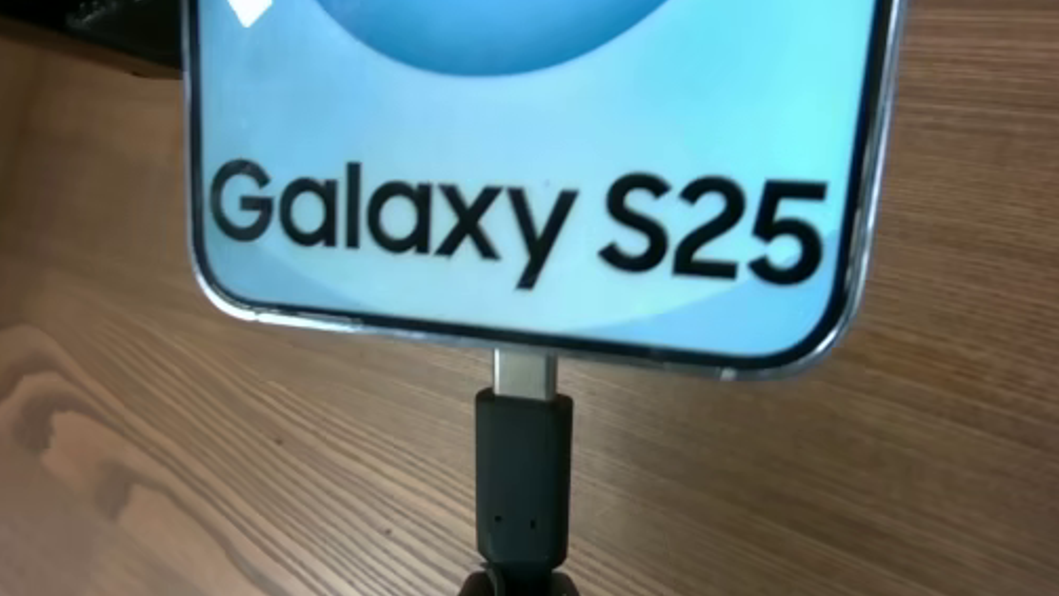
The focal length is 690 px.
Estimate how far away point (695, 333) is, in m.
0.063
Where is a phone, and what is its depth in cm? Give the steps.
Position in the image: (550, 165)
Edge pixels: (190, 177), (878, 177)
Size in the image = 878 − 190 = 688 px
True size ≈ 7.0 cm
Distance from the camera = focal length × true size / size in the image = 690 × 7.0 / 688 = 7.0 cm
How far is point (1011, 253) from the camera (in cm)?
26.7
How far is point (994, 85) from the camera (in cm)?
27.8
